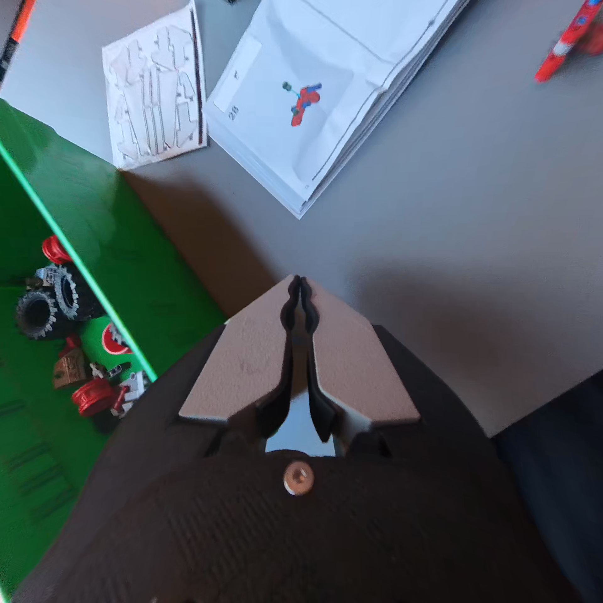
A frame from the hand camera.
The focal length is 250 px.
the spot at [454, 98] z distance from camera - 0.16 m
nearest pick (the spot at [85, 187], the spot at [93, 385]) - the spot at [85, 187]
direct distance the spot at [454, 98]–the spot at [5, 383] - 0.42 m
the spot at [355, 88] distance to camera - 0.17 m
